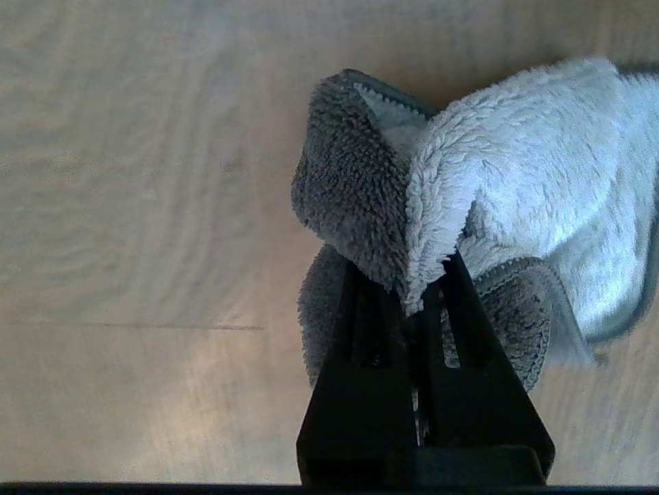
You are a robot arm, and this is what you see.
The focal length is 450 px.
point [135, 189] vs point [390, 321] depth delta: 9.9 centimetres
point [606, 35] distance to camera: 14.9 centimetres
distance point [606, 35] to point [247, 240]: 15.7 centimetres
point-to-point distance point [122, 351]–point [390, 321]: 18.0 centimetres
